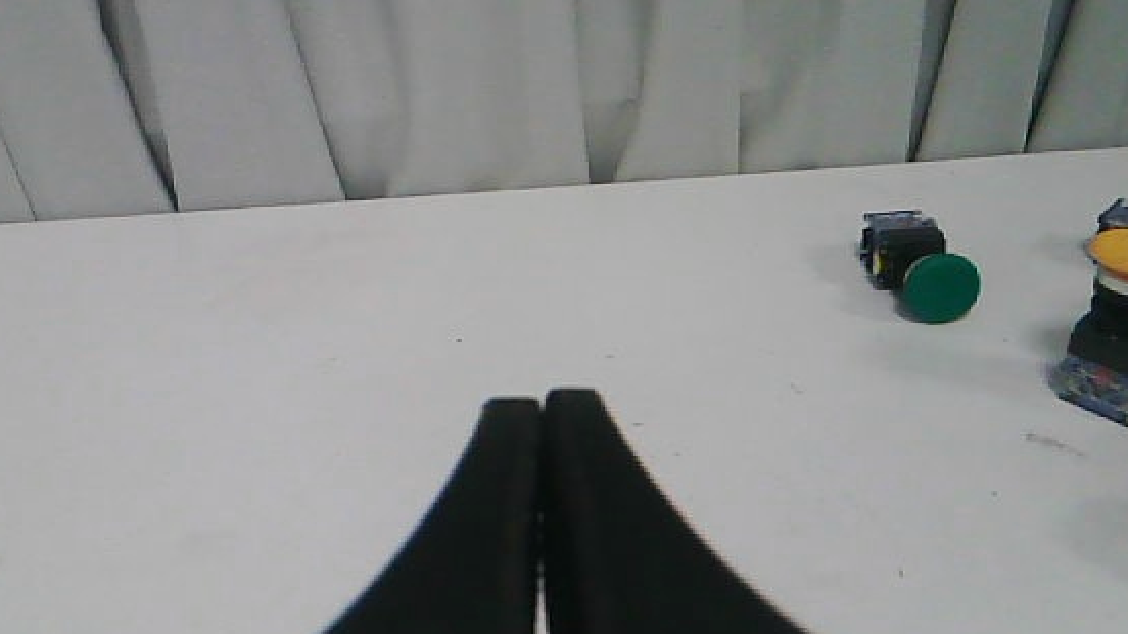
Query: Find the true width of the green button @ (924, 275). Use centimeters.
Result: 3.8 centimeters
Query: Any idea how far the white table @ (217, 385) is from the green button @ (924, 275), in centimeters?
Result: I'd say 37.3 centimeters.
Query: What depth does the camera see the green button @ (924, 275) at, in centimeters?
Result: About 52.2 centimeters from the camera.
